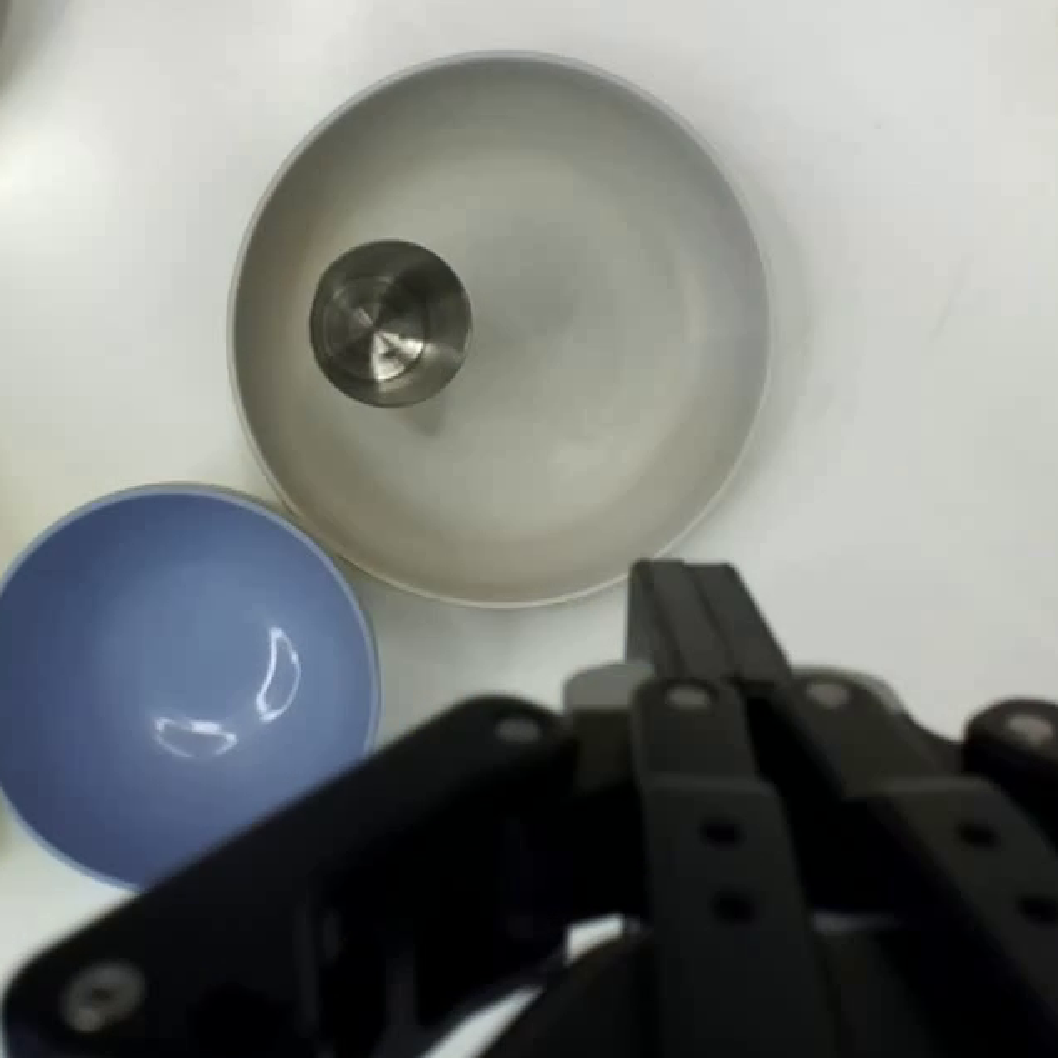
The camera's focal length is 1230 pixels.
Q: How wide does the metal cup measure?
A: 6 cm
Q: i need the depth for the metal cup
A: 45 cm
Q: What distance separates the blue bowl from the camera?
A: 51 cm
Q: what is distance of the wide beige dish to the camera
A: 54 cm
